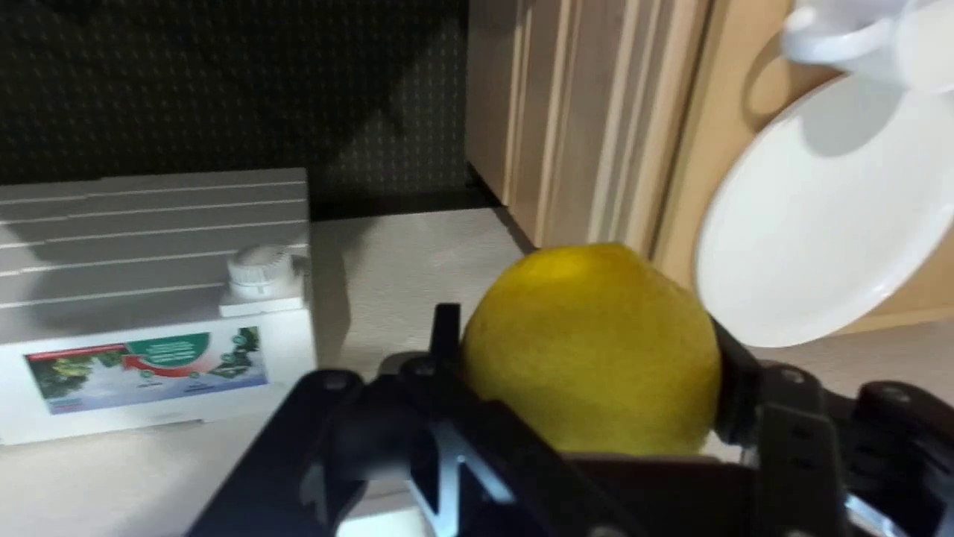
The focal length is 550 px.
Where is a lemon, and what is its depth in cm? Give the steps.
Location: (588, 359)
Opposite edges: (463, 349), (718, 349)
Size in the image = 718 - 463 = 255 px
True size ~ 6.3 cm
Distance = focal length * true size / size in the image = 550 * 6.3 / 255 = 13.6 cm
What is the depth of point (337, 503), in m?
0.11
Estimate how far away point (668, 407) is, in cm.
12.3
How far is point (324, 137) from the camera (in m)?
1.09
